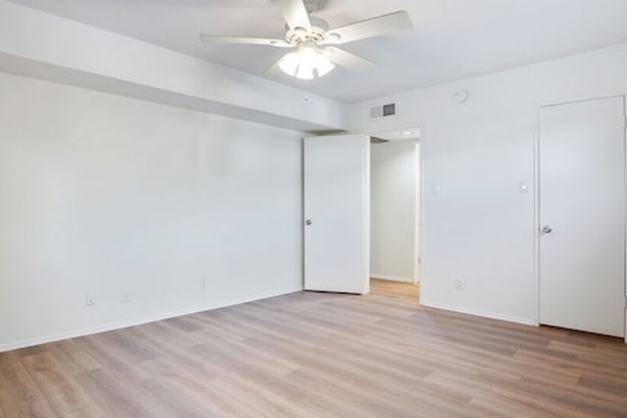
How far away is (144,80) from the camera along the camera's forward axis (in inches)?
127

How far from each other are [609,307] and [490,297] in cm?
99

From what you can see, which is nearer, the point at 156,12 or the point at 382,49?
the point at 156,12

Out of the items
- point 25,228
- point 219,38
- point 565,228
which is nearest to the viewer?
point 219,38

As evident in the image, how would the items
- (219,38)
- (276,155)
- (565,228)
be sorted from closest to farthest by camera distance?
(219,38), (565,228), (276,155)

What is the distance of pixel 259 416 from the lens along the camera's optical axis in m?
2.03

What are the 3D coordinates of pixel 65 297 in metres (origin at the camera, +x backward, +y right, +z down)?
(-3.22, -2.21, 0.79)

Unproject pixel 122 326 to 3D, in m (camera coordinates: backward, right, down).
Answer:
(-3.53, -1.87, 1.15)

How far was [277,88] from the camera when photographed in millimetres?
4291

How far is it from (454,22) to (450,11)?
0.19 metres

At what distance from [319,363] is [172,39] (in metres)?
2.89

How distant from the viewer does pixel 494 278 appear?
400cm

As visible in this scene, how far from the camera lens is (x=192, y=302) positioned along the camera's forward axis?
13.4ft

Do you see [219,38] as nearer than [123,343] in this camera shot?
Yes

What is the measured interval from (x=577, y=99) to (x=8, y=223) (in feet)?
16.6

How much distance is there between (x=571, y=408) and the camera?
2148 mm

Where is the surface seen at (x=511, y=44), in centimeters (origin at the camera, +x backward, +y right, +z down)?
(-329, 170, -141)

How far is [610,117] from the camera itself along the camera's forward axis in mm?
3365

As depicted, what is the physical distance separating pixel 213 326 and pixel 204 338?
0.34m

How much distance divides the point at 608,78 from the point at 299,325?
358 centimetres

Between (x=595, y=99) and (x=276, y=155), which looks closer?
(x=595, y=99)

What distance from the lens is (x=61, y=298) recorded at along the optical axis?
3.20 m

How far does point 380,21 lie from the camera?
2.17 meters
